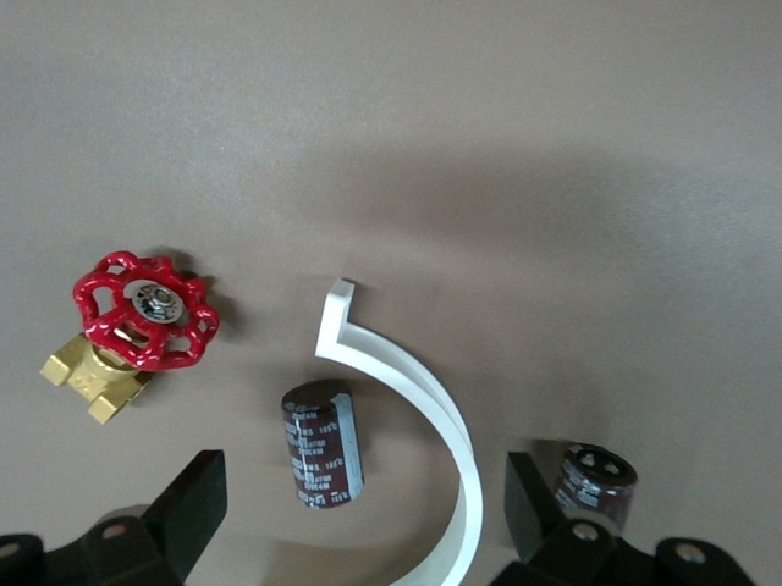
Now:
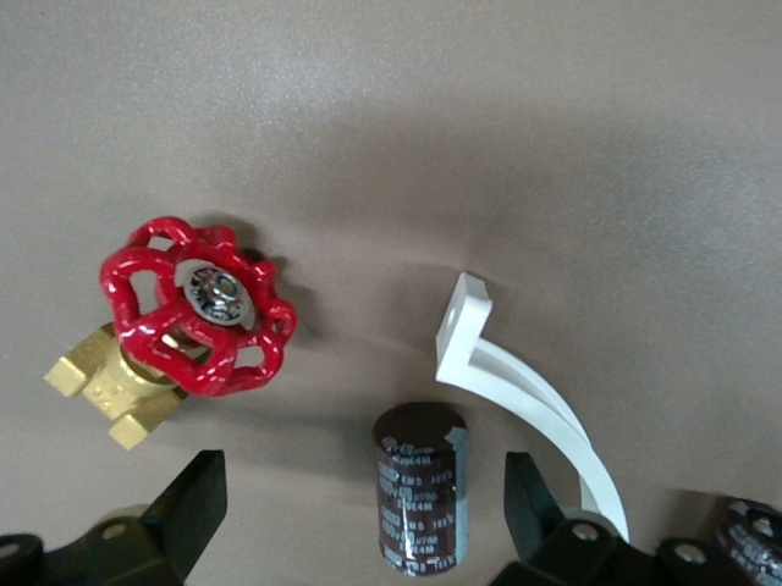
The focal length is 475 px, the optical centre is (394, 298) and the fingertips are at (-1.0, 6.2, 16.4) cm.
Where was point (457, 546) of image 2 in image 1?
[350, 484]
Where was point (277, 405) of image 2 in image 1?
[213, 386]
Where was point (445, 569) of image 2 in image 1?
[341, 502]
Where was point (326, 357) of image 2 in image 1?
[249, 348]
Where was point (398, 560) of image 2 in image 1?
[306, 498]
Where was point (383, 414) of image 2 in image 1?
[292, 389]
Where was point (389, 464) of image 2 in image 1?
[290, 421]
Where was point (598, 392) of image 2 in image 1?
[454, 363]
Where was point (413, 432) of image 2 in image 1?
[309, 398]
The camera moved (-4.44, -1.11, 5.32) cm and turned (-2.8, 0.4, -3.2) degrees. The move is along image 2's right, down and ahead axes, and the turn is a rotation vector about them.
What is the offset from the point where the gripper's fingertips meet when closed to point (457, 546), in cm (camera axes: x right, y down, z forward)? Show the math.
In image 1: (350, 484)
Lens distortion: small
Without the rotation = (350, 484) rotated by (2.8, -0.4, 3.2) degrees = (338, 455)
Shift in x = 338 - 457 = -119 px
Pixels from centre = 338 - 394 = -56 px
Depth = (focal length · move right - pixels from centre · move ahead) / shift = (475 · (-4.44) - (-56) · 5.32) / (-119) = (-2109 - (-297.92)) / (-119) = -1811.08 / (-119) = 15.2 cm
Right of the camera = (x - centre x) · depth / focal length = (457 - 394) · 15.2 / 475 = 2.0 cm
Down from the camera = (y - centre y) · depth / focal length = (546 - 298) · 15.2 / 475 = 7.9 cm
From the fingertips = (right, down, depth) - fingertips = (2.0, 7.9, 15.2) - (-1.0, 6.2, 16.4) = (3.0, 1.7, -1.2) cm
Between the fingers? maybe
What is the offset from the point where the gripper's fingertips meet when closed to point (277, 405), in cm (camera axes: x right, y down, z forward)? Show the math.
In image 1: (213, 386)
Lens distortion: small
Without the rotation = (213, 386) rotated by (2.8, -0.4, 3.2) degrees = (207, 352)
Shift in x = 207 - 277 = -70 px
Pixels from centre = 207 - 394 = -187 px
Depth = (focal length · move right - pixels from centre · move ahead) / shift = (475 · (-4.44) - (-187) · 5.32) / (-70) = (-2109 - (-994.84)) / (-70) = -1114.16 / (-70) = 15.9 cm
Right of the camera = (x - centre x) · depth / focal length = (277 - 394) · 15.9 / 475 = -3.9 cm
Down from the camera = (y - centre y) · depth / focal length = (405 - 298) · 15.9 / 475 = 3.6 cm
From the fingertips = (right, down, depth) - fingertips = (-3.9, 3.6, 15.9) - (-1.0, 6.2, 16.4) = (-2.9, -2.6, -0.5) cm
Between the fingers? no
